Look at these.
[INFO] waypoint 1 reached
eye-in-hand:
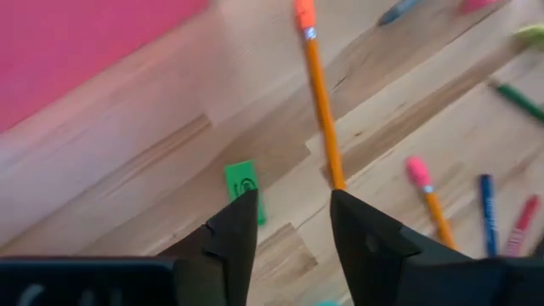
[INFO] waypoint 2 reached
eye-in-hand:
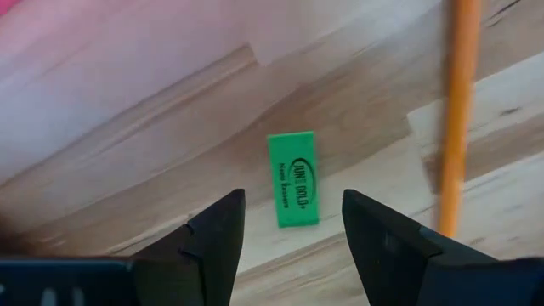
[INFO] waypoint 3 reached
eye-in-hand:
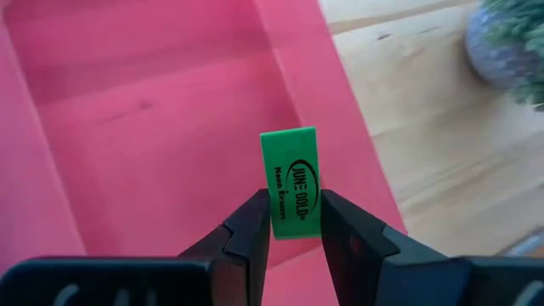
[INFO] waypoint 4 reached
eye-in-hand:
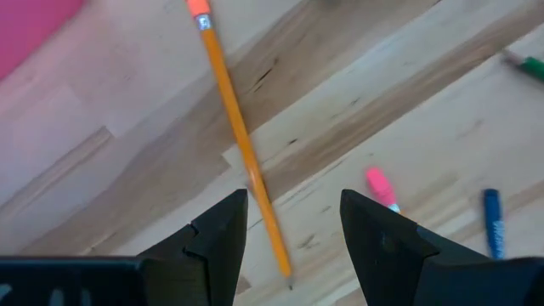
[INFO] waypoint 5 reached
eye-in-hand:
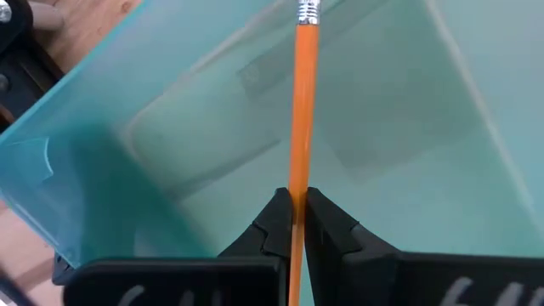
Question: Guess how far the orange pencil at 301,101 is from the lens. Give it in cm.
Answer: About 9.2 cm.

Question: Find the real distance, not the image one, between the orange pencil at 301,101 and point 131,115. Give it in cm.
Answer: About 11.4 cm.

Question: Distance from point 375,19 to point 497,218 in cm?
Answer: About 13.1 cm.

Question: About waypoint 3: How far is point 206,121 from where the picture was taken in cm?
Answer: About 20.1 cm.

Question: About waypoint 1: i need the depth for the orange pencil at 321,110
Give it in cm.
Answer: About 20.4 cm.

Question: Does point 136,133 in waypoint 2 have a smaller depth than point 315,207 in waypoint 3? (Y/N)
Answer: N.

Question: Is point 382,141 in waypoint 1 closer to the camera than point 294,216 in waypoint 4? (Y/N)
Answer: N.

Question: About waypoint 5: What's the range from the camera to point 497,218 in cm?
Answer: About 15.6 cm.

